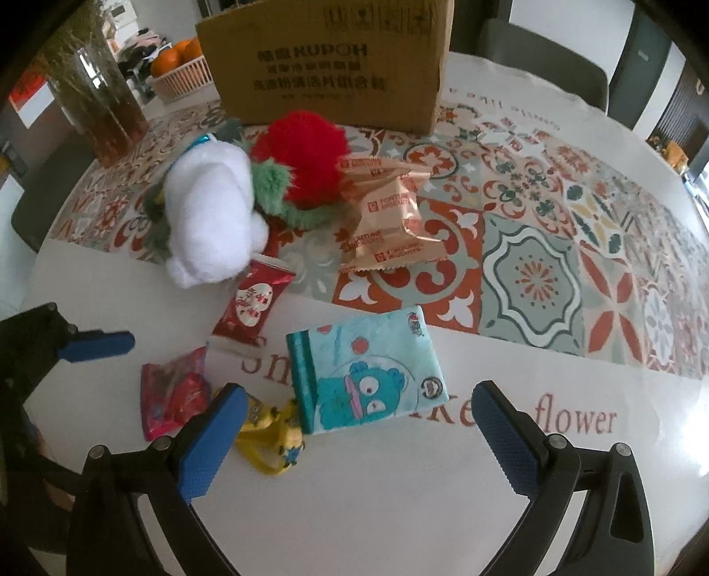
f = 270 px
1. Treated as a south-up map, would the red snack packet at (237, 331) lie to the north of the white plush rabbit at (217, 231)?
Yes.
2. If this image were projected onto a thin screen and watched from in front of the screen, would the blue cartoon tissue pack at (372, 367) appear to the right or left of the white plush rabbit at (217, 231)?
Right.
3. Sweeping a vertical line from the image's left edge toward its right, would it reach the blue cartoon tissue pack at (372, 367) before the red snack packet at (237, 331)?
No.
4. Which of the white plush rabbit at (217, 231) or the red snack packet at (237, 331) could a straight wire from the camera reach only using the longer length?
The red snack packet.
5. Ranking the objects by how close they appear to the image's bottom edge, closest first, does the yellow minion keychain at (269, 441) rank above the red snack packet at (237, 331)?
Yes.
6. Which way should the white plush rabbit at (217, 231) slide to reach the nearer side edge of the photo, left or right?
Left.
